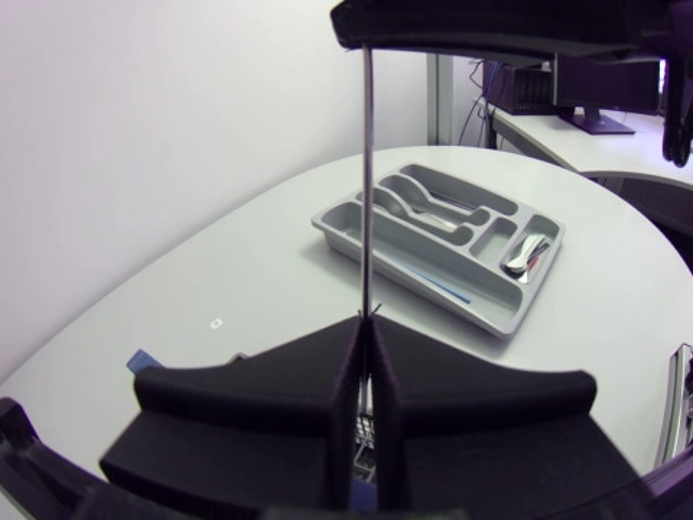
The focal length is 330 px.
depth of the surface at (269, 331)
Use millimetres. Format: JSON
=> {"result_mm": 442}
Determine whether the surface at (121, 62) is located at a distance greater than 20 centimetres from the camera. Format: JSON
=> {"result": true}
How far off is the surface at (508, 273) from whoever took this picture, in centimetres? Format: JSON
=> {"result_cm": 45.5}
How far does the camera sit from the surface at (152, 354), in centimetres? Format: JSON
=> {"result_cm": 42.2}
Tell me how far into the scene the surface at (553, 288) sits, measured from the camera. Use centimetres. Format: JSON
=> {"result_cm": 42.6}
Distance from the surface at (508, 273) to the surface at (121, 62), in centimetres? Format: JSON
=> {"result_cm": 75.1}
